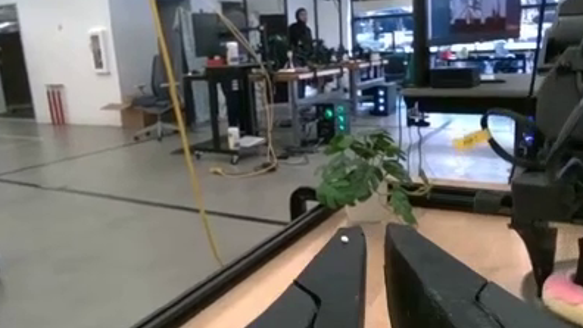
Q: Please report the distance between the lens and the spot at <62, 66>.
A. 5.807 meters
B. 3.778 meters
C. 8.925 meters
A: A
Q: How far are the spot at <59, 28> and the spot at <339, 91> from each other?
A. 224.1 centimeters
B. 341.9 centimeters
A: B
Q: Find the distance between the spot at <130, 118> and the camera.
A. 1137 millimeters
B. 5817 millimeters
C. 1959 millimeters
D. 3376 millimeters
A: B
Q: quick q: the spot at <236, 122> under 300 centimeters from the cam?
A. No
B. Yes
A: A
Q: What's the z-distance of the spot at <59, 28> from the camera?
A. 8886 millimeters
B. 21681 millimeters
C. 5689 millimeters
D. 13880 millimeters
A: C
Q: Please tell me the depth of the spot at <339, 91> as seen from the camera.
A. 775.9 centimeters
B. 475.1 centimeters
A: B
